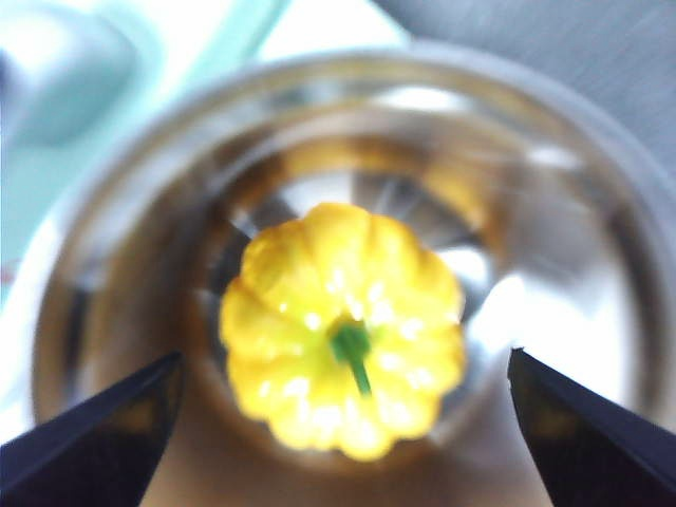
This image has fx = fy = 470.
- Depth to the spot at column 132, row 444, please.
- 3.9 inches
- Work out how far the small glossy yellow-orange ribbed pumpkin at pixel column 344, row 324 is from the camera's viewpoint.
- 5.4 inches
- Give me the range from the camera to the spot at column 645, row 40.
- 9.0 inches
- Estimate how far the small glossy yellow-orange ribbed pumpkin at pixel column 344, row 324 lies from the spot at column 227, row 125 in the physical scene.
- 2.6 inches
